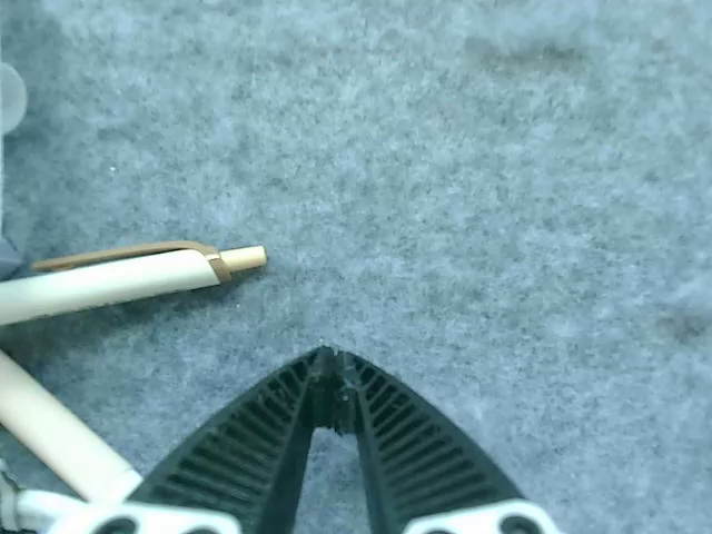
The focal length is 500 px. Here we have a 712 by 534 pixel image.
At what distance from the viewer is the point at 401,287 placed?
138 millimetres

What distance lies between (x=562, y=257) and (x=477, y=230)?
0.024 metres

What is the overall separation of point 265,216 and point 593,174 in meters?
0.093

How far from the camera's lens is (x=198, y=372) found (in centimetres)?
13.6

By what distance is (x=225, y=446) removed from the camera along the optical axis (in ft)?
0.304

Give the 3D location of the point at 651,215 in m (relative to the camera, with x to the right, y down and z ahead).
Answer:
(0.078, -0.014, 0.138)

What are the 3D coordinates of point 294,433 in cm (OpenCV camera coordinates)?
(-1.5, 3.2, 9.8)

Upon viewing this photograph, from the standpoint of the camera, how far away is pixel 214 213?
14.2 cm

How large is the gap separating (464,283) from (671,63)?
88 mm

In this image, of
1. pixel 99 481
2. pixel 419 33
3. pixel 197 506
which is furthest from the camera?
pixel 419 33

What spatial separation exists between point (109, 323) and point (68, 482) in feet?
0.134

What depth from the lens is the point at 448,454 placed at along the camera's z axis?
0.299ft

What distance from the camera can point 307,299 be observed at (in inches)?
5.44

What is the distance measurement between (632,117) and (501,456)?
101 millimetres

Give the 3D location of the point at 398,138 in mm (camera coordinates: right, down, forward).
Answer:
(9, -37, 143)

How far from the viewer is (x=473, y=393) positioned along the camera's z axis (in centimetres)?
13.4

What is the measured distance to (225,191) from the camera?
0.143 m

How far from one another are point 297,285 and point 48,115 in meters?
0.090

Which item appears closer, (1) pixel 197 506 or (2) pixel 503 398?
(1) pixel 197 506

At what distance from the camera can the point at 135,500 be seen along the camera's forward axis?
0.264 feet

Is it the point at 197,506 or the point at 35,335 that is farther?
the point at 35,335

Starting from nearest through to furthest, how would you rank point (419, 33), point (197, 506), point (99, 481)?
point (197, 506)
point (99, 481)
point (419, 33)
